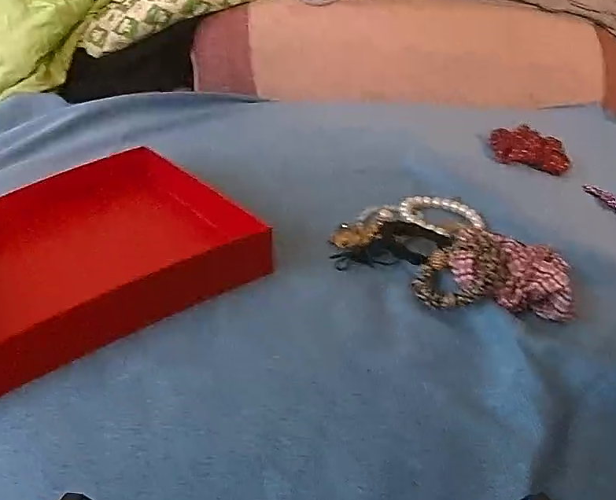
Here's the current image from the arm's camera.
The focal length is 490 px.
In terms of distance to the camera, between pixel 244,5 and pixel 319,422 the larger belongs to pixel 244,5.
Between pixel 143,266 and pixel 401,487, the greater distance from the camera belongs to pixel 143,266.
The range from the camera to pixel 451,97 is 77.6 cm.
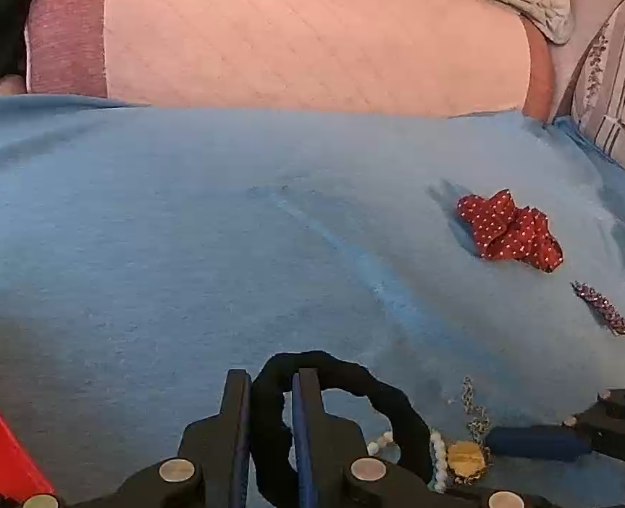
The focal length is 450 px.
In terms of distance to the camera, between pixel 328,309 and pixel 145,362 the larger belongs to pixel 328,309.
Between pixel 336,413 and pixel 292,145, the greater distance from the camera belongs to pixel 292,145.
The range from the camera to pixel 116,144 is 36.6 cm.
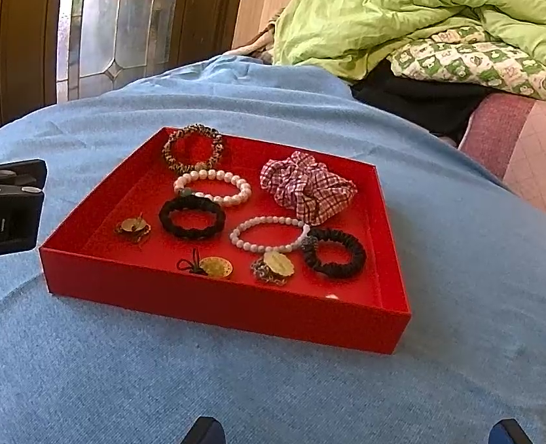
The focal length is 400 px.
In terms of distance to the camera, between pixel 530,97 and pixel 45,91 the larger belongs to pixel 45,91.
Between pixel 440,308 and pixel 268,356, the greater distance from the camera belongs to pixel 440,308.
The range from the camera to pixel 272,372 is 21.2 cm.
